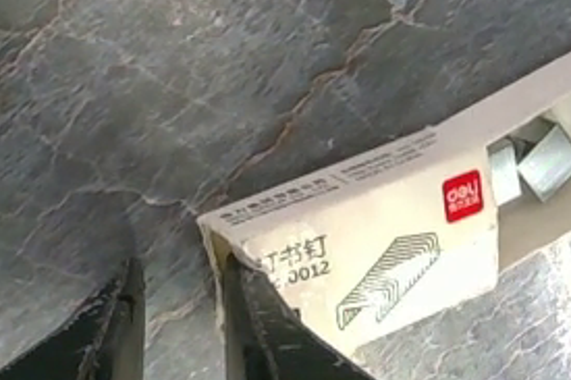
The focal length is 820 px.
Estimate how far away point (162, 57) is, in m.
0.140
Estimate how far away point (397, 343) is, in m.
0.176
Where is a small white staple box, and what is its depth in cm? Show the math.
Location: (393, 235)
Endpoints: (419, 133), (489, 289)
Span in pixels = sqrt((489 - 419)^2 + (289 - 133)^2) = 171 px
Actual span ≈ 3.2 cm
Depth = focal length * actual span / span in pixels = 820 * 3.2 / 171 = 15.3 cm
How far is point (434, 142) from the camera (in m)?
0.152
